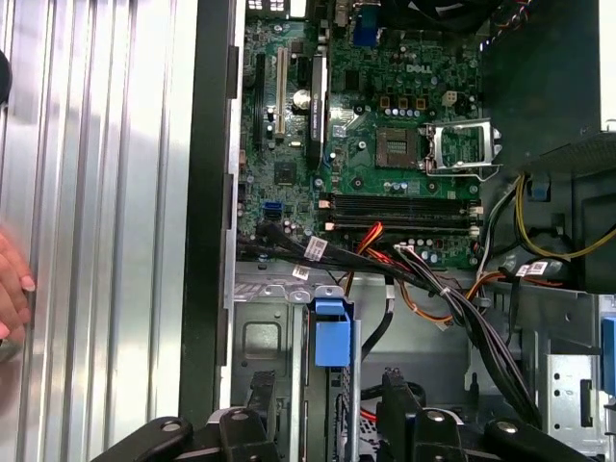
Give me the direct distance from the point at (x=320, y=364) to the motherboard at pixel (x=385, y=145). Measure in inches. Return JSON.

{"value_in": 9.3}

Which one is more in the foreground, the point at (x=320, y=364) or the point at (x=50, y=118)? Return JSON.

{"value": "point at (x=320, y=364)"}

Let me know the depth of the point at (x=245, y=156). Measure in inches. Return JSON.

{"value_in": 14.6}

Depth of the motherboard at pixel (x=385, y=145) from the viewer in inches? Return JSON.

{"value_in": 14.9}

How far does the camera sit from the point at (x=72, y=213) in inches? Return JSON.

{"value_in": 14.8}

